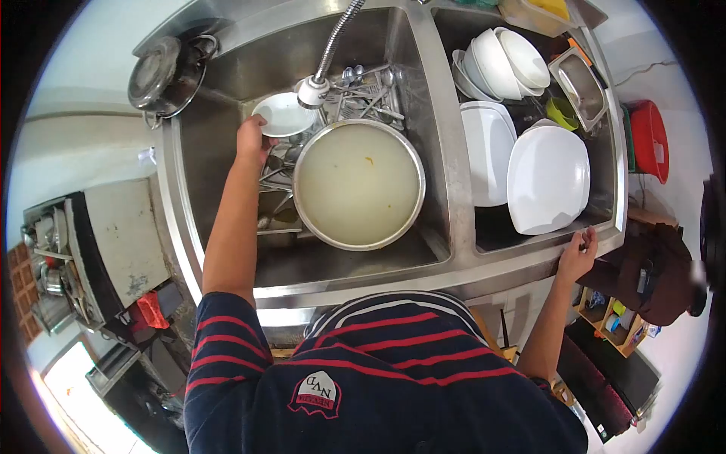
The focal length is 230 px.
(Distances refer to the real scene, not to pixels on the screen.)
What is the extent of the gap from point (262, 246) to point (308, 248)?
6.02 inches

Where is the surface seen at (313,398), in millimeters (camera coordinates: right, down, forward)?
(-46, 149, 167)

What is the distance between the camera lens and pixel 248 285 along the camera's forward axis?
347 millimetres

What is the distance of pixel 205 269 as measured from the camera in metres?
0.311

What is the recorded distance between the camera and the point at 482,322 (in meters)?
1.274

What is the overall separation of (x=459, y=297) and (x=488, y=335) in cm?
100.8

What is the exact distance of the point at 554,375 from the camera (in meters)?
0.280

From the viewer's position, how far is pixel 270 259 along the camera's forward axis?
63.2 centimetres

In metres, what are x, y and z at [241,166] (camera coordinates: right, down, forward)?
(-0.217, -0.117, 0.358)

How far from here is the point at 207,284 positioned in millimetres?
308

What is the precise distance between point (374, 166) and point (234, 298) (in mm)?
355

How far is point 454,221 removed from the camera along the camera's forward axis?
38.0 centimetres

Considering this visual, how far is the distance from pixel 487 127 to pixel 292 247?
575mm

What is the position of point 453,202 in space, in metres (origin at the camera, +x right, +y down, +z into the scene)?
(0.150, -0.051, 0.372)

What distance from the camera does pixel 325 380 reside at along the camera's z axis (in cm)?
19.0

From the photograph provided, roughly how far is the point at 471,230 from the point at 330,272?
1.171 ft

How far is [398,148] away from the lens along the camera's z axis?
0.439 m
